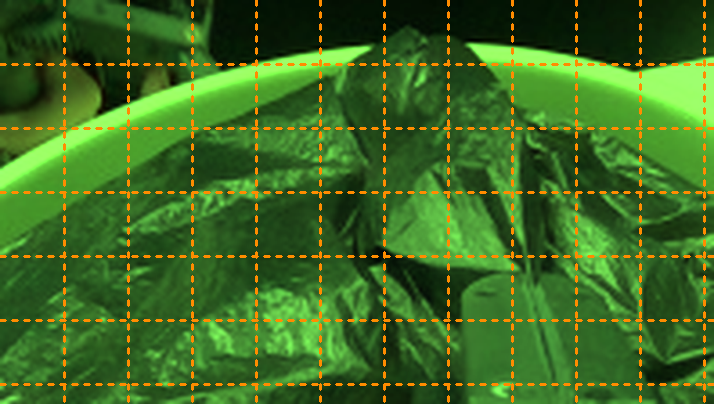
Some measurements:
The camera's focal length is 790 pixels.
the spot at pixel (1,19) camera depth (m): 0.296
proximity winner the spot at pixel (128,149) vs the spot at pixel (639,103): spot at pixel (639,103)
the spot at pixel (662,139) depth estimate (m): 0.191
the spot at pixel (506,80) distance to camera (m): 0.218
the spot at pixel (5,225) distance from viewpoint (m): 0.207
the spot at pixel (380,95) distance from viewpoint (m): 0.196
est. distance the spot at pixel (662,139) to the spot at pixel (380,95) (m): 0.071
